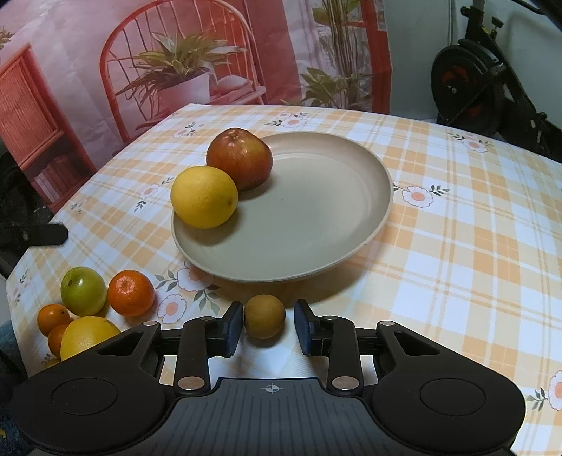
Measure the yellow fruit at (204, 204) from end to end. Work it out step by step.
Real span ≈ 5.3 cm
Edge pixels: (204, 166), (204, 228)
Apparent span = 228 − 166 = 62 px
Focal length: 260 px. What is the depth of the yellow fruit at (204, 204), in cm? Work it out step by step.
Distance from the camera = focal length × real span ÷ apparent span = 260 × 5.3 ÷ 62 = 22.2 cm
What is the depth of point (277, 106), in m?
0.426
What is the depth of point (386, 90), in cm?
78.0
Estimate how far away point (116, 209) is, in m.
0.319
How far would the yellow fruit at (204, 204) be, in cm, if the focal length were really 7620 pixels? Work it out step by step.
Distance from the camera = focal length × real span ÷ apparent span = 7620 × 5.3 ÷ 62 = 651.4 cm
